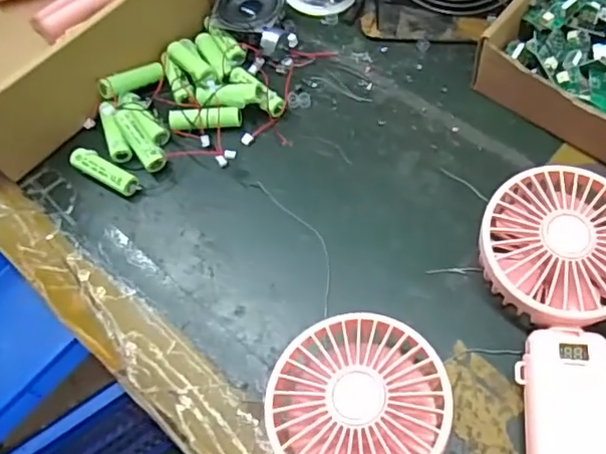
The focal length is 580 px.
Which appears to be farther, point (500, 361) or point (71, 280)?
point (71, 280)

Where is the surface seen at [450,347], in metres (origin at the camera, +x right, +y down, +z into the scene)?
(0.085, 0.068, 0.328)

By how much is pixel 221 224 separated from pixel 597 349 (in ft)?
0.77

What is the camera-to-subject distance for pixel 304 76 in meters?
0.43

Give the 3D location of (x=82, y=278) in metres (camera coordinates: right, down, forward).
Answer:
(-0.136, 0.032, 0.374)

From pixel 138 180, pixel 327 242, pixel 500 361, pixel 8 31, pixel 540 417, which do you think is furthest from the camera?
pixel 8 31

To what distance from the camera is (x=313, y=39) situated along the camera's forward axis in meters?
0.45

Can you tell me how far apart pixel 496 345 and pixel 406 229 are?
0.09 m

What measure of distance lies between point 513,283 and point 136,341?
0.22m

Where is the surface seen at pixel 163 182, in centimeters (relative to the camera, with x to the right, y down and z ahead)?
(-9.6, -3.1, 40.6)

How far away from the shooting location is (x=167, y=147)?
417 millimetres

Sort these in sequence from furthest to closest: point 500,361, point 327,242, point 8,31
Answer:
point 8,31 > point 327,242 > point 500,361

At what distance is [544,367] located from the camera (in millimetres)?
290

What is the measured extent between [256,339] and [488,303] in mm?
138

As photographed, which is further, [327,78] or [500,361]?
[327,78]

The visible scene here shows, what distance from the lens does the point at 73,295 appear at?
0.37m

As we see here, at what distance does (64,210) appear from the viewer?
40.5 cm

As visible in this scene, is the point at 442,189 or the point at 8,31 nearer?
the point at 442,189

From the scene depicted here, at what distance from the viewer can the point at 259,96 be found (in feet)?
1.33

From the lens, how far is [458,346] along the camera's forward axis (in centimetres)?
32.7

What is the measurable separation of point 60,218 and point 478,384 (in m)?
0.29

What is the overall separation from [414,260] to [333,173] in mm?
83

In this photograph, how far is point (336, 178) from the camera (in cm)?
38.7
